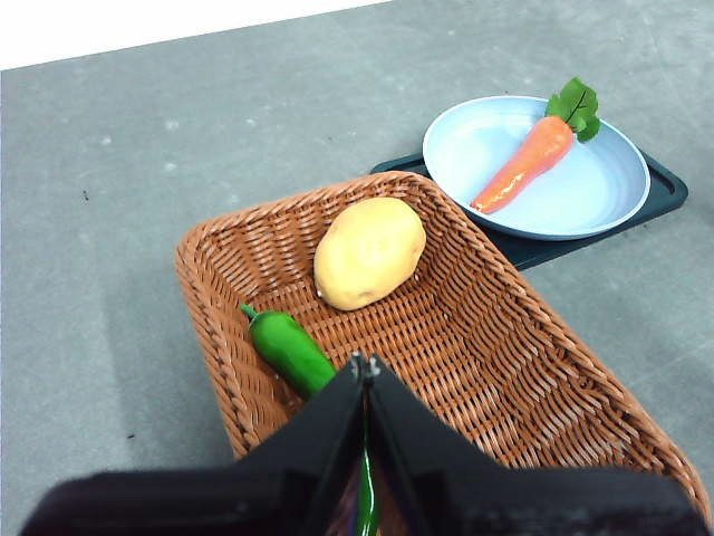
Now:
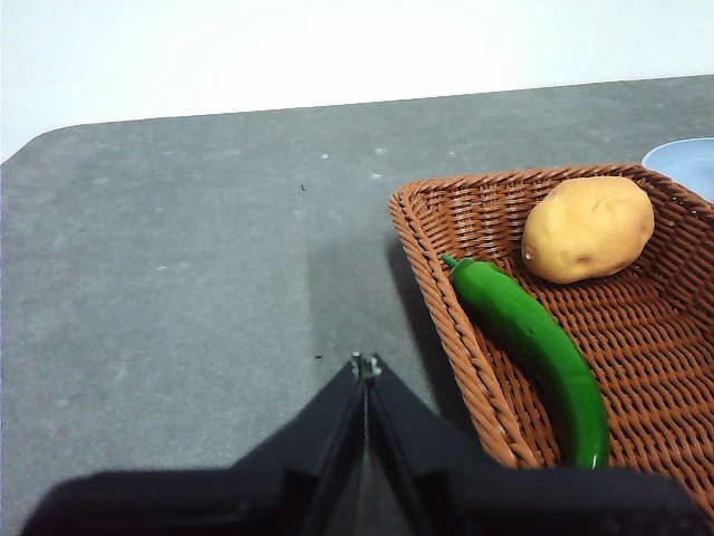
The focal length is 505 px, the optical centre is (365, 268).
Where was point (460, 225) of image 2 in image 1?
[257, 256]
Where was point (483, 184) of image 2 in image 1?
[273, 215]
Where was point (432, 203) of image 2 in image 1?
[224, 244]
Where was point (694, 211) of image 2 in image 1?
[454, 227]
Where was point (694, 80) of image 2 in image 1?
out of view
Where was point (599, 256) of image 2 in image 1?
[378, 289]
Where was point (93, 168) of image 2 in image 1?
out of view
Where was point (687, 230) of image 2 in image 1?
[450, 243]
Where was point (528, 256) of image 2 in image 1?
[319, 293]
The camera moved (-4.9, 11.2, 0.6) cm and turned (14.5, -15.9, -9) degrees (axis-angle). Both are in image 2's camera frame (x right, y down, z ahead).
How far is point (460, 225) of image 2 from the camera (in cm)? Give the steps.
Match in image 1: (257, 256)
Lens distortion: small
Corrected for the turn = (257, 256) rotated by (-14.5, 15.9, 9) degrees = (391, 379)
Shift in y = 379 − 225 = 154 px
Pixels from centre = 379 − 268 = 111 px
Depth = (focal length × move down − pixels from centre × move ahead) / shift = (505 × 11.2 − 111 × 0.6) / 154 = (5656 − 66.6) / 154 = 5589.4 / 154 = 36.3 cm
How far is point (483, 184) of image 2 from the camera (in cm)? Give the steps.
Match in image 1: (273, 215)
Lens distortion: small
Corrected for the turn = (273, 215) rotated by (-14.5, 15.9, 9) degrees = (414, 341)
Shift in y = 341 − 184 = 157 px
Pixels from centre = 341 − 268 = 73 px
Depth = (focal length × move down − pixels from centre × move ahead) / shift = (505 × 11.2 − 73 × 0.6) / 157 = (5656 − 43.8) / 157 = 5612.2 / 157 = 35.7 cm
